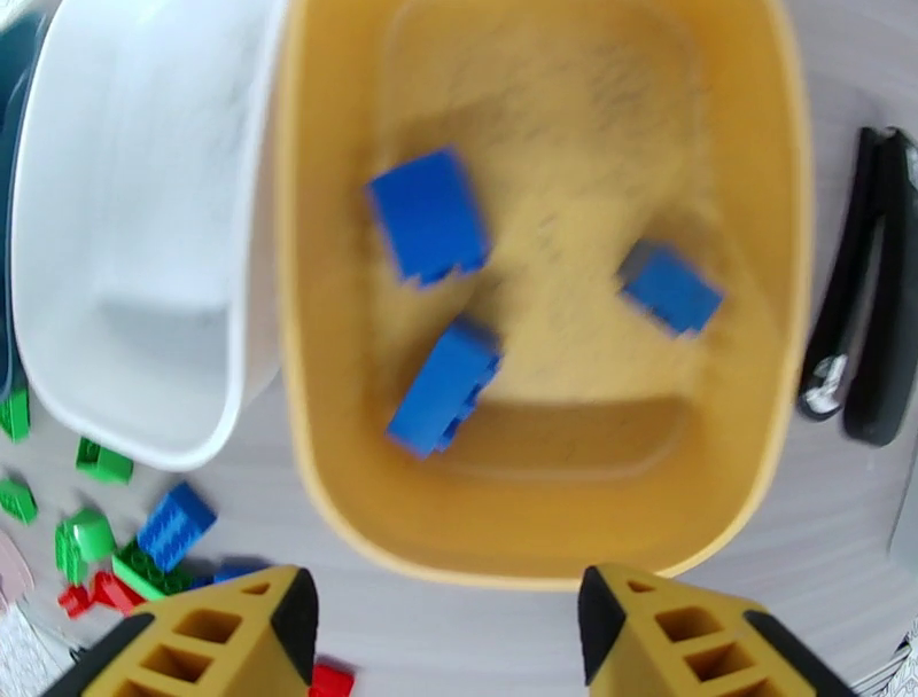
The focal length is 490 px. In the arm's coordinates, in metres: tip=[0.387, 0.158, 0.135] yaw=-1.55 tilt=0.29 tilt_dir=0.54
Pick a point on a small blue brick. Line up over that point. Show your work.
Small blue brick: at (432, 224)
Where the gripper would land: (502, 407)
Offset right in the image: about -0.022 m
Offset up in the image: about 0.075 m
Image right, in the arm's axes = (cos(yaw), sin(yaw)) = (cos(-1.55), sin(-1.55)) = (0.021, -1.000)
Image up, in the arm's axes = (-sin(yaw), cos(yaw)) = (1.000, 0.021)
Move = offset right * image right + offset up * image up = -0.022 * (0.021, -1.000) + 0.075 * (1.000, 0.021) = (0.075, 0.024) m
Goal = tip + move = (0.387, 0.158) + (0.075, 0.024) = (0.462, 0.182) m
Length of the move = sqrt(0.075^2 + 0.024^2) = 0.079 m
Already lined up (within 0.02 m)? 0.079 >= 0.02, so no
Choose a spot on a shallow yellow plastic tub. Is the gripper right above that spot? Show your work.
Shallow yellow plastic tub: at (607, 124)
Where the gripper would land: (502, 407)
Offset right in the image: about 0.041 m
Offset up in the image: about 0.119 m
Image right, in the arm's axes = (cos(yaw), sin(yaw)) = (cos(-1.55), sin(-1.55)) = (0.021, -1.000)
Image up, in the arm's axes = (-sin(yaw), cos(yaw)) = (1.000, 0.021)
Move = offset right * image right + offset up * image up = 0.041 * (0.021, -1.000) + 0.119 * (1.000, 0.021) = (0.120, -0.039) m
Goal = tip + move = (0.387, 0.158) + (0.120, -0.039) = (0.507, 0.119) m
Length of the move = sqrt(0.120^2 + (-0.039)^2) = 0.126 m
Lined up (within 0.02 m)? 0.126 >= 0.02, so no
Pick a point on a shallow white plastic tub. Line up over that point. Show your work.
Shallow white plastic tub: at (145, 313)
Where the gripper would land: (502, 407)
Offset right in the image: about -0.188 m
Offset up in the image: about 0.042 m
Image right, in the arm's axes = (cos(yaw), sin(yaw)) = (cos(-1.55), sin(-1.55)) = (0.021, -1.000)
Image up, in the arm's axes = (-sin(yaw), cos(yaw)) = (1.000, 0.021)
Move = offset right * image right + offset up * image up = -0.188 * (0.021, -1.000) + 0.042 * (1.000, 0.021) = (0.038, 0.189) m
Goal = tip + move = (0.387, 0.158) + (0.038, 0.189) = (0.425, 0.347) m
Length of the move = sqrt(0.038^2 + 0.189^2) = 0.193 m
Already lined up (within 0.02 m)? 0.193 >= 0.02, so no
